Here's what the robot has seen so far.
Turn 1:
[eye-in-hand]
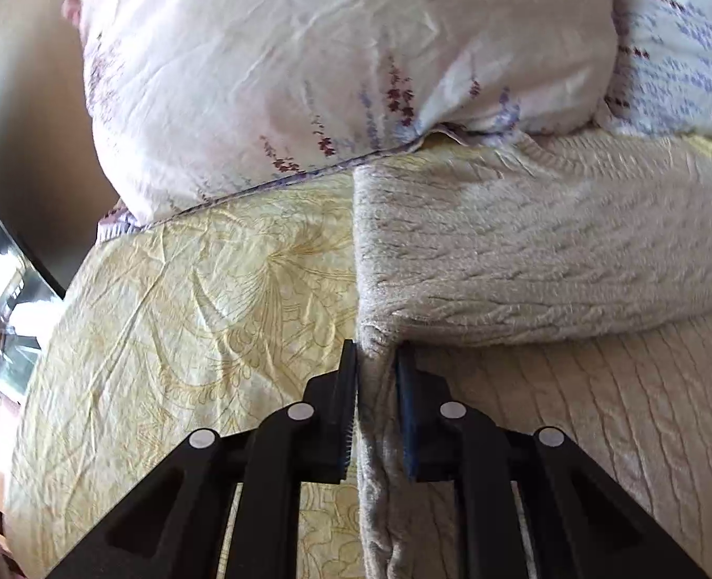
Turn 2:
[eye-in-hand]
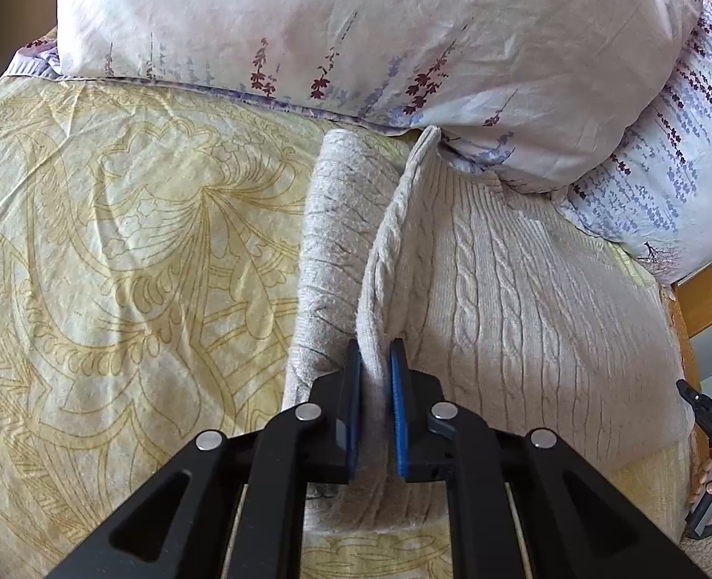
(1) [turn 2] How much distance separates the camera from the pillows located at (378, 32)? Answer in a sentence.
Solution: Its depth is about 5.3 in.
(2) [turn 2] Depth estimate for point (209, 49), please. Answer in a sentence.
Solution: That's 5.3 in.
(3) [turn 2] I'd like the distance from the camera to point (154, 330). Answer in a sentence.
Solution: That's 4.1 in.
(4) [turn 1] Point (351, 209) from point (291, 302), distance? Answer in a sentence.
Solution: They're about 3.3 in apart.
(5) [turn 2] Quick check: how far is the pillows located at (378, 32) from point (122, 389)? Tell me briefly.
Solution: About 8.0 in.
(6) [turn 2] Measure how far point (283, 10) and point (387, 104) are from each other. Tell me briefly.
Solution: Just about 3.8 in.
